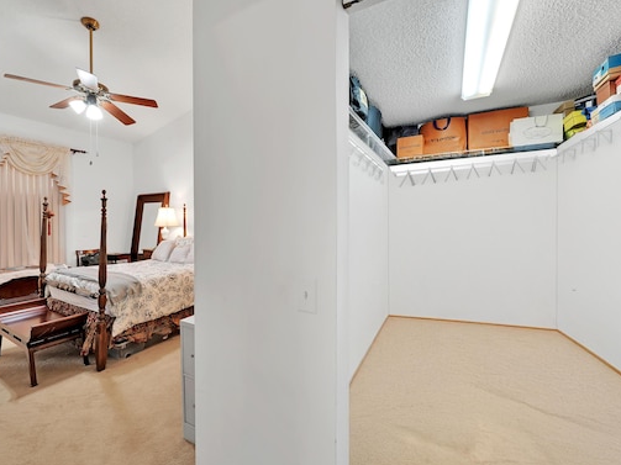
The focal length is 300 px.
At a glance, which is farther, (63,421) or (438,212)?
(438,212)

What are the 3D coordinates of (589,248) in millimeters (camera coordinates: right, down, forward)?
(2552, 138, 2789)

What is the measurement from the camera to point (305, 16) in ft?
3.33

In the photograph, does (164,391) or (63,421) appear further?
(164,391)

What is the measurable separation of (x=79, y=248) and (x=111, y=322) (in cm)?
340

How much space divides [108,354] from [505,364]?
365cm

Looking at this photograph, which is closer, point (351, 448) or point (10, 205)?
point (351, 448)

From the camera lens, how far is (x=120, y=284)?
9.11 feet

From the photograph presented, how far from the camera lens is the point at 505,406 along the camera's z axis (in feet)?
6.87

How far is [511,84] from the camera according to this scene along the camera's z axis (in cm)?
282

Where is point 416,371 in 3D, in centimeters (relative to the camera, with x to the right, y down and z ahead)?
(89, 116, 256)

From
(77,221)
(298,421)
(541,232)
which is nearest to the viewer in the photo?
(298,421)

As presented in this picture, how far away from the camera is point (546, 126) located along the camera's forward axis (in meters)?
3.12

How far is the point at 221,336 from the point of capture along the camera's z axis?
48.5 inches

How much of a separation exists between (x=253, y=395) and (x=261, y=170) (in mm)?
873

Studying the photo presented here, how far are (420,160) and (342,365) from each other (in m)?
3.20

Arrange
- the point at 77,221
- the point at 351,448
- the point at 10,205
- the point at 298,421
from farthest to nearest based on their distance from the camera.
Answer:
the point at 77,221
the point at 10,205
the point at 351,448
the point at 298,421

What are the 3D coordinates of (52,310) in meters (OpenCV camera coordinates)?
(-2.70, 0.80, 3.04)

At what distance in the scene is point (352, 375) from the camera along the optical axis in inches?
96.7

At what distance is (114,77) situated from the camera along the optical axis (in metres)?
3.62

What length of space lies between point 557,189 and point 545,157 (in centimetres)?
38

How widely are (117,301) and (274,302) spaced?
2.31 m

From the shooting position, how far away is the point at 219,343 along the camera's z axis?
124 centimetres
